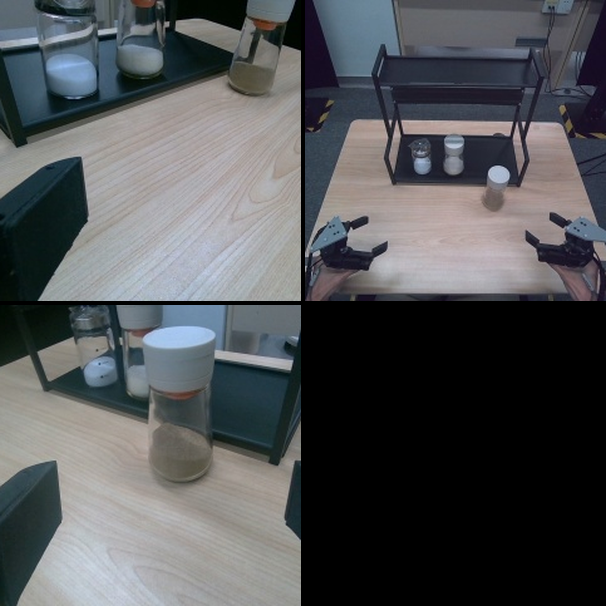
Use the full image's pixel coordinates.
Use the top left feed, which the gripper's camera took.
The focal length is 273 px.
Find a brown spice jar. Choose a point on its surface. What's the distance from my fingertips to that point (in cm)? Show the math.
Where the fingertips would meet: pixel (208, 166), depth ≈ 11.2 cm
Brown spice jar: pixel (258, 49), depth ≈ 35.4 cm
Ahead = object depth − fingertip depth = 35.4 − 11.2 = 24.2 cm
Right of the fingertips ≈ 9.0 cm
Down from the fingertips ≈ -13.8 cm
Total distance = √(ahead² + right² + down²) = √(24.2² + 9.0² + (-13.8)²) = 29.3 cm
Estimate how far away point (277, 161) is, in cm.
27.1
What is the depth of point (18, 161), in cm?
22.0
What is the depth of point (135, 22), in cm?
32.8
